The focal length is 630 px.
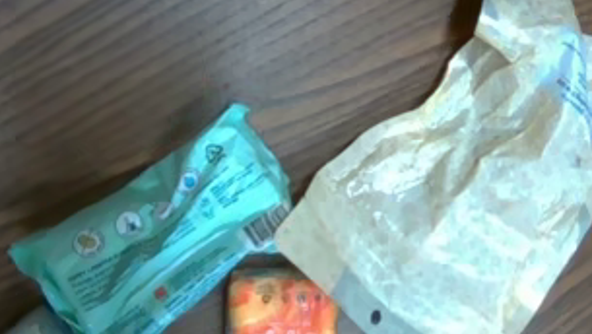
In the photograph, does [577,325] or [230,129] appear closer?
[230,129]

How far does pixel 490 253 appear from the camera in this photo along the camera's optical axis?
0.318 meters

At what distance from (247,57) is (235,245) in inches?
3.64

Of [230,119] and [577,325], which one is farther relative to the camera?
[577,325]

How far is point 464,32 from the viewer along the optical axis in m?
0.332

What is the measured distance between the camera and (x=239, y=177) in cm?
30.3

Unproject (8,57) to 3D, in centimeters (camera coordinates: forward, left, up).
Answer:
(30.5, 12.7, 4.9)

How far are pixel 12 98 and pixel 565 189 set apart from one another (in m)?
0.274

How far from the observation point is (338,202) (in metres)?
0.319

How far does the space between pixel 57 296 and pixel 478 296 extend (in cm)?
20.5

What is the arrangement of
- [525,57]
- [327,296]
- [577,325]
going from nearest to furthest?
[525,57] < [327,296] < [577,325]

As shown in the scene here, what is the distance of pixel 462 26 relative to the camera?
0.332m

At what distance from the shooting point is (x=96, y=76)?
0.311 meters

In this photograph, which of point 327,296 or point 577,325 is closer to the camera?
point 327,296

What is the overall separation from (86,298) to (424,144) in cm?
17.5

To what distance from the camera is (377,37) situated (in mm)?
326

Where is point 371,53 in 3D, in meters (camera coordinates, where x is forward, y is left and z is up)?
(0.327, -0.040, 0.059)

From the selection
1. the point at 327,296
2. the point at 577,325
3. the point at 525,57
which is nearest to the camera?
the point at 525,57

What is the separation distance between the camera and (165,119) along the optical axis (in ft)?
1.044

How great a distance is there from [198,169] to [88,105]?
0.199 feet

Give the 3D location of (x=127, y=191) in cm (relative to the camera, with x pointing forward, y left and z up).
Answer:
(31.1, 7.8, -1.2)

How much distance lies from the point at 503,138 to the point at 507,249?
0.191ft

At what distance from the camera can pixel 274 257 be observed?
1.081ft
